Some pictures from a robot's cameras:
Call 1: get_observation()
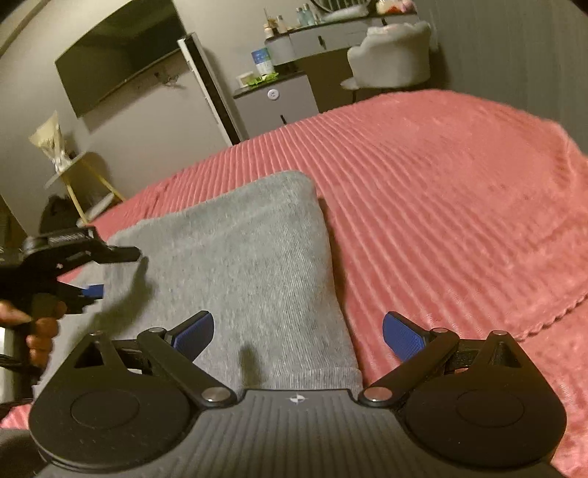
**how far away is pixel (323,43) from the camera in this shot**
111.0 centimetres.

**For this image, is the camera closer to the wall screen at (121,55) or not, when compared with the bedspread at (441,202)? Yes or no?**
No.

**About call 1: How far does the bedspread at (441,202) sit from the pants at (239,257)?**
19.5 centimetres.

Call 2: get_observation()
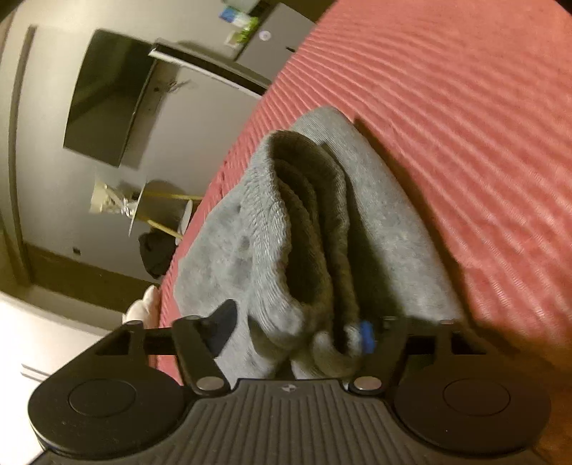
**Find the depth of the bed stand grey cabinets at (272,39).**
103.6 centimetres.

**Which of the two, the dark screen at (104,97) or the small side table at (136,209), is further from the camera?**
The small side table.

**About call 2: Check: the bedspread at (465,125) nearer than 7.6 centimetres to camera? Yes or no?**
No.

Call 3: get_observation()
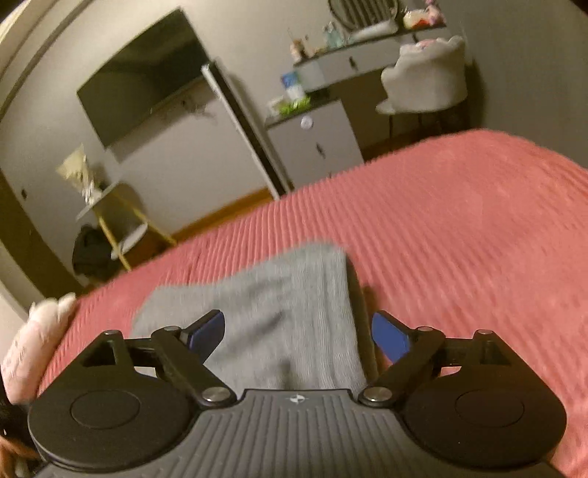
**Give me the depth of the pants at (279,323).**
21.0 centimetres.

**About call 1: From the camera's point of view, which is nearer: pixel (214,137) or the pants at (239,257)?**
The pants at (239,257).

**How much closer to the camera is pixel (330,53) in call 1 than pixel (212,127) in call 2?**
61.9 centimetres.

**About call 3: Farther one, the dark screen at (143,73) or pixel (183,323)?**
The dark screen at (143,73).

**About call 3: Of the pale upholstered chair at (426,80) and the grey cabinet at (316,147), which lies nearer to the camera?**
The pale upholstered chair.

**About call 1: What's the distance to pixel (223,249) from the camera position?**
23.5 centimetres.

